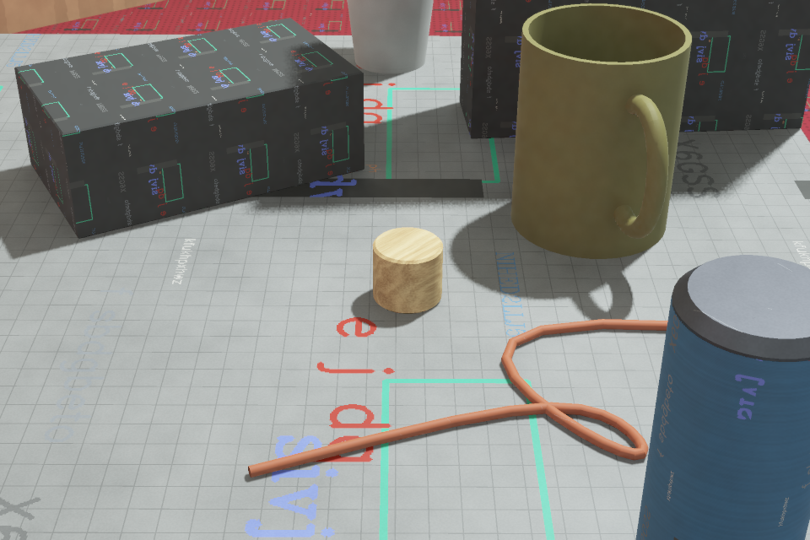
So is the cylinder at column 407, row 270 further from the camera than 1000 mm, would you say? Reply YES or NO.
NO.
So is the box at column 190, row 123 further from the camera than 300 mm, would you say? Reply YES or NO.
YES.
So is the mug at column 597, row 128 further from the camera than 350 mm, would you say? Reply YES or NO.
YES.
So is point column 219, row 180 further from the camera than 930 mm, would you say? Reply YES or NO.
NO.
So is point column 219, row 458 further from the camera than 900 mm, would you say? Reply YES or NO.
NO.
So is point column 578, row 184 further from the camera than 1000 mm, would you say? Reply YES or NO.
NO.
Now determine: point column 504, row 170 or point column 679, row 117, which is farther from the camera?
It's point column 504, row 170.
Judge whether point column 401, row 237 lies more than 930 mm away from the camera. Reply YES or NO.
NO.
